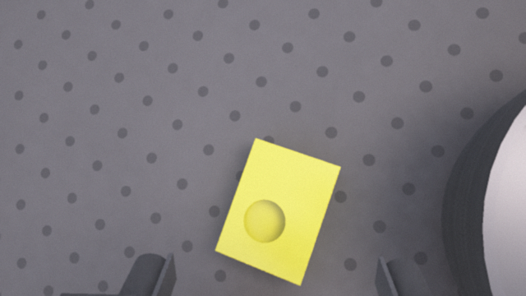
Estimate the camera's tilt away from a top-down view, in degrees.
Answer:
12 degrees
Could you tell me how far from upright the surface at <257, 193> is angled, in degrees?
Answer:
90 degrees
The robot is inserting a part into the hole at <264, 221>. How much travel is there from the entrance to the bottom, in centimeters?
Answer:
0.9 centimeters
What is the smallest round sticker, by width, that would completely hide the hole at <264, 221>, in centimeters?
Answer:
2.6 centimeters
